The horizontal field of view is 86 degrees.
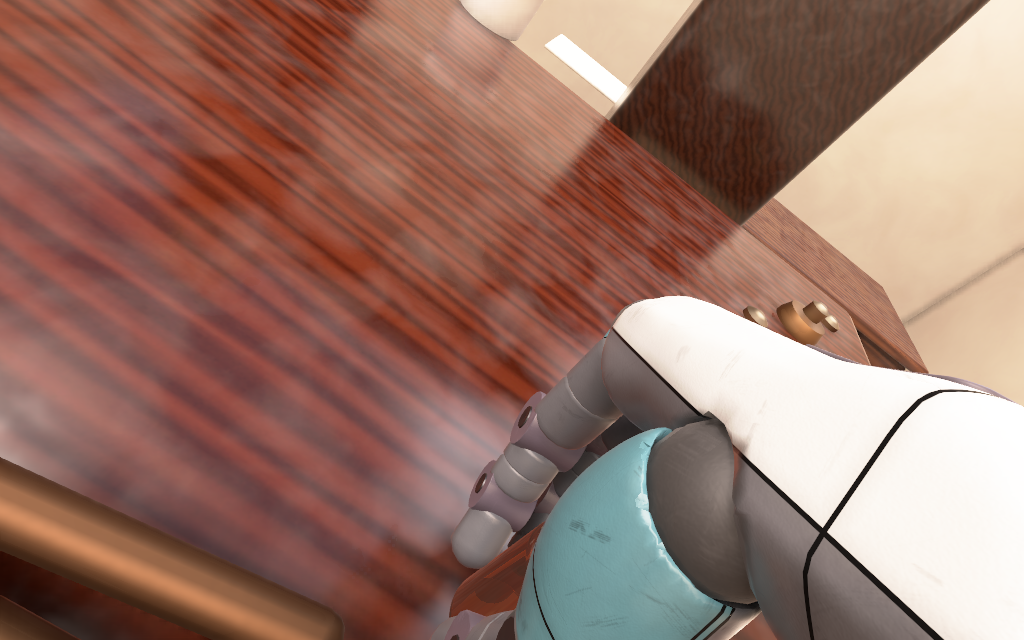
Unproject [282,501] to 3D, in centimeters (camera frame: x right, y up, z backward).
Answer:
(-8.4, -6.6, -20.0)

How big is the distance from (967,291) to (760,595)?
2.79 m

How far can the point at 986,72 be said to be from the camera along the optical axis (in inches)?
73.04

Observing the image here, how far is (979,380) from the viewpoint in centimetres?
193.2

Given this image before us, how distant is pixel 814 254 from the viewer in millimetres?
1547

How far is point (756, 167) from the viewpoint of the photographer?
83.2cm

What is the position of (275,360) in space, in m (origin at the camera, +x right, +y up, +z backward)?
(-0.101, -0.017, -0.235)

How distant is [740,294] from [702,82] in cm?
37.1

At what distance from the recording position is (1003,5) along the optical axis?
1.75 meters

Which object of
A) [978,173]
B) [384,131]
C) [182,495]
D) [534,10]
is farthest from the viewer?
[978,173]

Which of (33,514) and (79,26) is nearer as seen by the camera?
(33,514)

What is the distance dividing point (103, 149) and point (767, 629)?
0.41 meters

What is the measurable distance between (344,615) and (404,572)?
0.088ft

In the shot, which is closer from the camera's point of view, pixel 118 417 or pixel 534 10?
pixel 118 417

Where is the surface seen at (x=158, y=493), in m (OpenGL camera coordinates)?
(-0.116, -0.057, -0.181)

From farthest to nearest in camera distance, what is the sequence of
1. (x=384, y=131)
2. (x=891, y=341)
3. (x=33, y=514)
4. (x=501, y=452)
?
(x=891, y=341)
(x=384, y=131)
(x=501, y=452)
(x=33, y=514)

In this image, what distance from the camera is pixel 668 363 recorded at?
0.382 ft

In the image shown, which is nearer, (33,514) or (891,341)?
(33,514)

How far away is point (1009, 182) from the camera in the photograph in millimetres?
2010

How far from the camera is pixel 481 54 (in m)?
0.62

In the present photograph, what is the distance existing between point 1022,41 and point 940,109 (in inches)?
10.51

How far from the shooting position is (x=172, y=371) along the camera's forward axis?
0.21m

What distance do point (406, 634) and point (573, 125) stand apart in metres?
0.56
